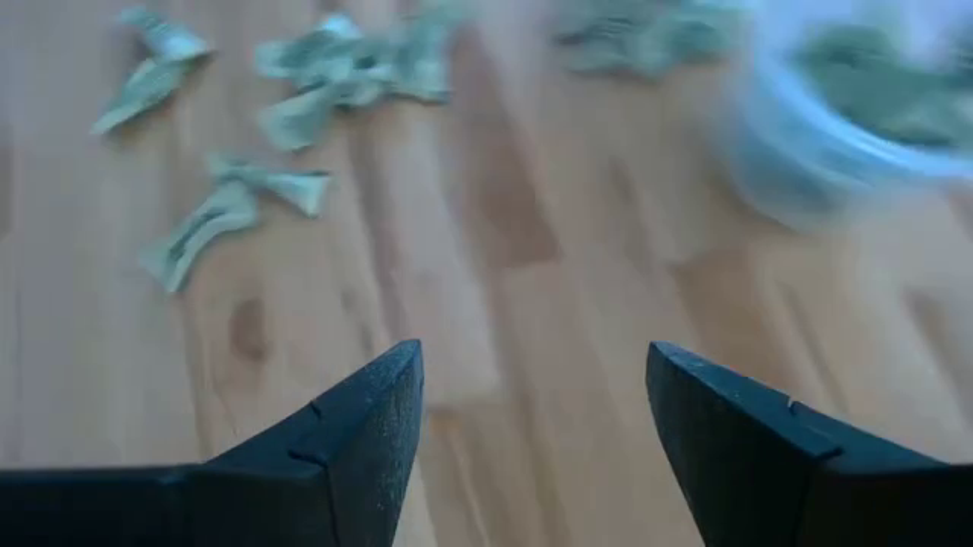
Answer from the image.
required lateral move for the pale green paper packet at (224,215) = left
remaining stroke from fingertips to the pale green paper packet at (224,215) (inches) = 5.9
